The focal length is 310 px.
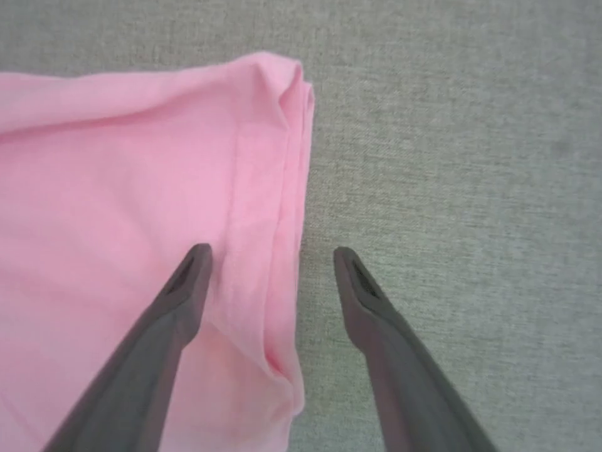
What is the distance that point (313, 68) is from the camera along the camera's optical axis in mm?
119

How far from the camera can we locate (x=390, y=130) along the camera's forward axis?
0.394ft

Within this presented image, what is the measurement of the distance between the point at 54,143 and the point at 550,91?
19.0cm

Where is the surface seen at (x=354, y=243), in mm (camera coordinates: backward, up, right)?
(-119, -6, 20)

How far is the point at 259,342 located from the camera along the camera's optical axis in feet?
0.369

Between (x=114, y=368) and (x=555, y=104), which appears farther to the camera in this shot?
(x=555, y=104)

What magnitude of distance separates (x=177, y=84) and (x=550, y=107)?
0.139 meters

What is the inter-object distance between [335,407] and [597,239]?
11.6 cm

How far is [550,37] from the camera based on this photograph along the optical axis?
12.5cm

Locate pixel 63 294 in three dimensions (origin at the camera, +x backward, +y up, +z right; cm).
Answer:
(-10.9, -2.7, -9.1)

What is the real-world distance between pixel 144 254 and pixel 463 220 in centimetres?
11.9

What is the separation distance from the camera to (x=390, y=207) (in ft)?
0.393

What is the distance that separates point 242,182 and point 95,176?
0.188ft

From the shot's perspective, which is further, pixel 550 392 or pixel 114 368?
pixel 550 392

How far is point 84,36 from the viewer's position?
0.113 meters

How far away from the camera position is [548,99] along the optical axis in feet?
0.409

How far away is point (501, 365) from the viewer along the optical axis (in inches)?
4.84

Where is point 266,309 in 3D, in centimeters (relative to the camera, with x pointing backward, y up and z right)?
(-11.2, -3.0, -1.2)

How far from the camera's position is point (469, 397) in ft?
0.399

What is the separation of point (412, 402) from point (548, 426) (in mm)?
104

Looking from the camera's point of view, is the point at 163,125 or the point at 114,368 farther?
the point at 163,125
